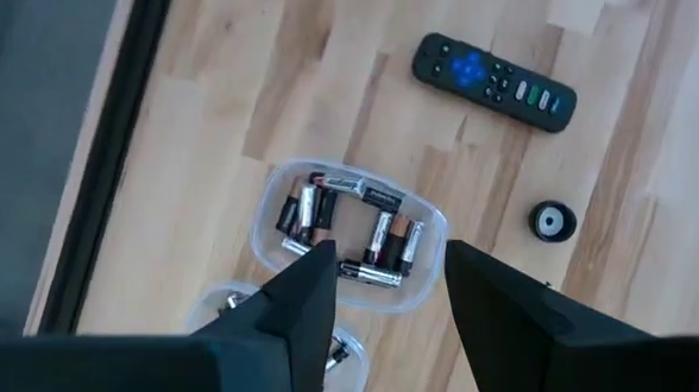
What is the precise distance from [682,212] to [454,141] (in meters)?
0.232

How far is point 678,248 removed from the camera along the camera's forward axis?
0.360m

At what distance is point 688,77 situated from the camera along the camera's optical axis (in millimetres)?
344

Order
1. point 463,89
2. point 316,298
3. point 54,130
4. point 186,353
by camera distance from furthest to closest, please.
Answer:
point 54,130 > point 463,89 > point 316,298 > point 186,353

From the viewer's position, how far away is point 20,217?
3.451 ft

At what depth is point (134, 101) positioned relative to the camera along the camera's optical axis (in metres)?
0.363

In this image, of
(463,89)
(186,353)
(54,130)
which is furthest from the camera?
(54,130)

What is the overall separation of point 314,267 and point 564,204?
0.322 m

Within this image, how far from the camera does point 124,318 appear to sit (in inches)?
14.63

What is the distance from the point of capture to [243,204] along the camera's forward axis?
37.4cm

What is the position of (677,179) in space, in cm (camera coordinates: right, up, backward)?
(31.1, 1.5, -35.4)

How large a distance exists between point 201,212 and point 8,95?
1072 millimetres

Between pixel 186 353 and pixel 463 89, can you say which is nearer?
pixel 186 353

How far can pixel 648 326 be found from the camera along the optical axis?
0.358m

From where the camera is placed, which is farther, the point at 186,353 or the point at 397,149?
the point at 397,149

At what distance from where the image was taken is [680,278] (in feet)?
1.177

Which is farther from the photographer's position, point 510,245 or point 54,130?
point 54,130

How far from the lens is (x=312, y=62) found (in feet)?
1.178

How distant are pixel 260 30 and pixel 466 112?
0.207m

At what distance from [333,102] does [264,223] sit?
0.132 metres

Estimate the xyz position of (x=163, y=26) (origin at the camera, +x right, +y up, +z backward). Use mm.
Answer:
(-176, 160, -363)

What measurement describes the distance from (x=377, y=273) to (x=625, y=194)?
25.0 cm

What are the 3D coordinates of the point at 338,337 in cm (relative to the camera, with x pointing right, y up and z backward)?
(-1.0, -13.1, -35.5)
